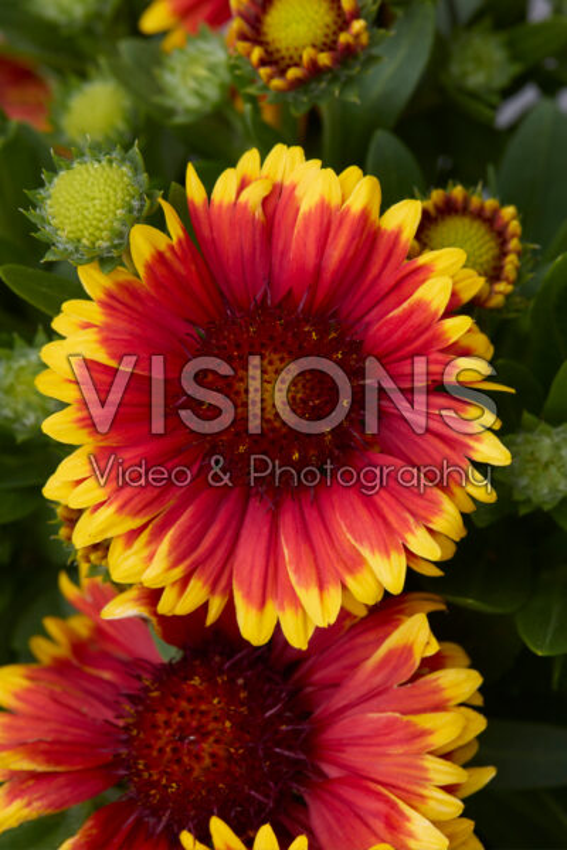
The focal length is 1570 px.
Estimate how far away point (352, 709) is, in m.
0.254
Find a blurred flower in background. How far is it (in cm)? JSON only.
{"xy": [475, 238], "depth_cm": 26.5}
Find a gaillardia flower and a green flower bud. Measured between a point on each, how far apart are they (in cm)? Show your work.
Gaillardia flower: at (277, 401), depth ~ 25.5 cm
Green flower bud: at (91, 204), depth ~ 24.5 cm
Difference in the image plane ~ 4.2 cm
Depth difference = 25.5 - 24.5 = 1.0 cm
Total distance = sqrt(difference in the image plane**2 + depth difference**2) = sqrt(4.2**2 + 1.0**2) = 4.3 cm
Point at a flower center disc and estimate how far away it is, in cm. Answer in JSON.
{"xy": [213, 741], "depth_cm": 26.0}
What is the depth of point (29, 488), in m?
0.289
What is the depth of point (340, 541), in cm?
24.5
